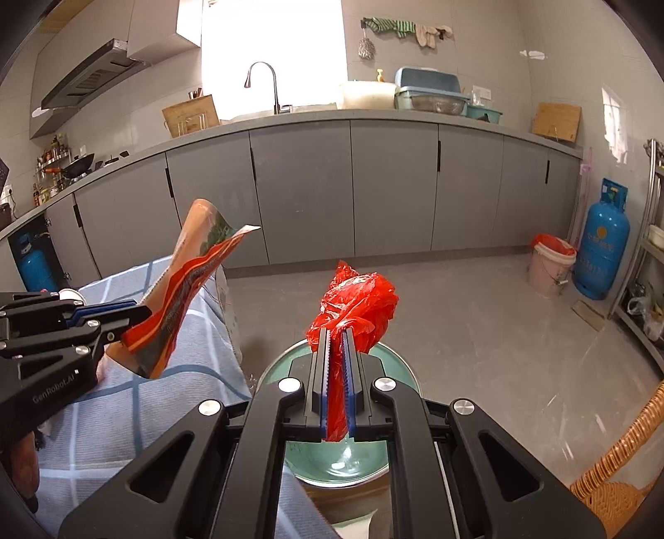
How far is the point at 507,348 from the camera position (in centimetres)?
78.0

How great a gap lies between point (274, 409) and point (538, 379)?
99.3 cm

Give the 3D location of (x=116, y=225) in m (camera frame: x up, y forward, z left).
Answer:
(0.268, 1.049, 1.227)

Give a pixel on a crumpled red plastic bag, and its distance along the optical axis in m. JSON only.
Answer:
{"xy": [357, 299], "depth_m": 0.165}

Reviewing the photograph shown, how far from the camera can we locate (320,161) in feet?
3.344

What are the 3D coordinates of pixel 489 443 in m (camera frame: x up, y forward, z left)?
(-0.046, 0.048, -0.042)

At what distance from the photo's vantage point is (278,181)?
1.050 m

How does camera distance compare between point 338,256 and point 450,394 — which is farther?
point 338,256

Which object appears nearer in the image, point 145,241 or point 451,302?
point 451,302

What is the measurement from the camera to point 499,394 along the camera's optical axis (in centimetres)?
62.6

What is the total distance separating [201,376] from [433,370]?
2.445 feet

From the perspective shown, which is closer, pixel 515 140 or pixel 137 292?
pixel 137 292

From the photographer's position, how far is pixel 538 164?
1023 millimetres

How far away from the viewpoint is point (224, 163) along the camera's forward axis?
3.224 ft

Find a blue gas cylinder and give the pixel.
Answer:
(602, 241)

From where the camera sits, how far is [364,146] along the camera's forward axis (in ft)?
3.262

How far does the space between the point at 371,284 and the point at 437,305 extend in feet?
3.160

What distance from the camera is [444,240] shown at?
1253 mm

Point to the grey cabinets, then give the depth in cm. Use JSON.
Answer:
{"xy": [299, 191], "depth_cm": 108.1}

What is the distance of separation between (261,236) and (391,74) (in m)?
1.307
